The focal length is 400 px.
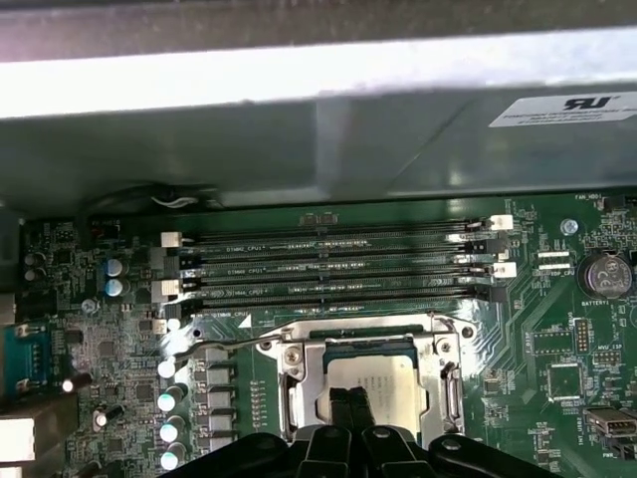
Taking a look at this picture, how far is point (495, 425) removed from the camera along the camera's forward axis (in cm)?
18.3

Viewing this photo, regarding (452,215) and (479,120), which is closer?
(479,120)

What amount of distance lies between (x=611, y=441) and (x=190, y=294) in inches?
8.14

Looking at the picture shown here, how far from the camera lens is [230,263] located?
0.183 m

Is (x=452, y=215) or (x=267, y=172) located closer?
(x=267, y=172)

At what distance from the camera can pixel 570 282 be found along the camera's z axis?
0.185m

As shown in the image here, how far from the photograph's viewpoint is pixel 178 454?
0.579 ft

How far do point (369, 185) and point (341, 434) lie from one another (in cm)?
9.1

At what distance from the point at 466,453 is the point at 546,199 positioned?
13.4 centimetres

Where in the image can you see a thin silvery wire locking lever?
(214,345)

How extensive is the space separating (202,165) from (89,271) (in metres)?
0.101

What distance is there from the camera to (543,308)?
185 mm

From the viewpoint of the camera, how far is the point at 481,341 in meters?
0.184

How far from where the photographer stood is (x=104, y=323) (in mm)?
184

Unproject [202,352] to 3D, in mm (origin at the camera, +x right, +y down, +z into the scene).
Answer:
(-53, 50, 183)

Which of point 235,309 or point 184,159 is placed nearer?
point 184,159

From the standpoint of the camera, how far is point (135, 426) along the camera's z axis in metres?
0.182

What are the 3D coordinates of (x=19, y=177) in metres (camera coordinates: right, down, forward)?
(-0.089, -0.020, 0.117)
